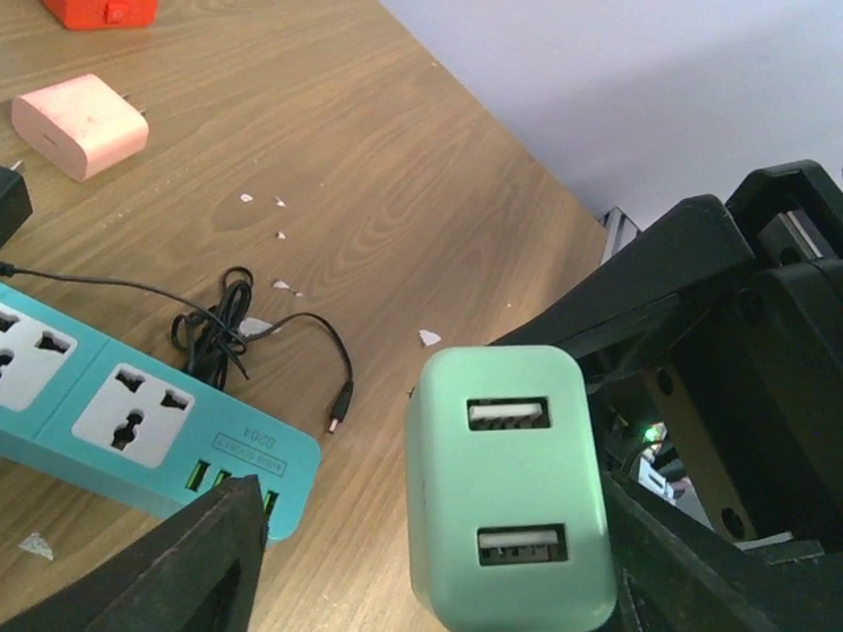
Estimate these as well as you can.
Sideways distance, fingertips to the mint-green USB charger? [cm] Right by 1.2 cm
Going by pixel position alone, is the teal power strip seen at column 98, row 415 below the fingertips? No
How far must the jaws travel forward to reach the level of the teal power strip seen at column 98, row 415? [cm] About 8.9 cm
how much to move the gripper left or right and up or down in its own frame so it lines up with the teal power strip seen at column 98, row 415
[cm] Left by 12.3 cm, down by 4.4 cm
